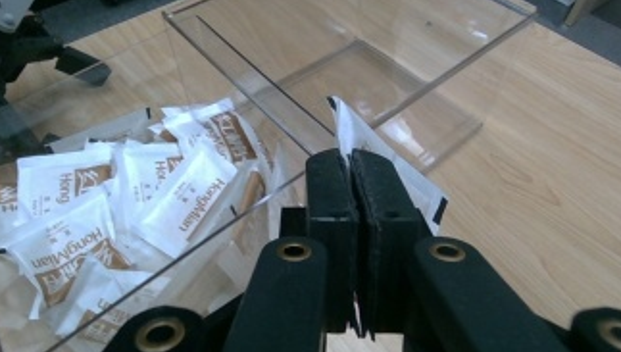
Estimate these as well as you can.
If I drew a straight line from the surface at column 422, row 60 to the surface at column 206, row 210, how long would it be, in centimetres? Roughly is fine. around 24 cm
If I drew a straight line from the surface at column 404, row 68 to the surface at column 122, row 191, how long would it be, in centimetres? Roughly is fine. around 27 cm
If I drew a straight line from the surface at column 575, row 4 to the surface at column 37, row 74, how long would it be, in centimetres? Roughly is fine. around 153 cm
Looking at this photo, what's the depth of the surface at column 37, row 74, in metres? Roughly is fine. around 0.39 m
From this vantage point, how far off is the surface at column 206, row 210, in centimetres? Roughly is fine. around 24 cm
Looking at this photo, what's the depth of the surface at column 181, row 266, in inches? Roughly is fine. around 8 in
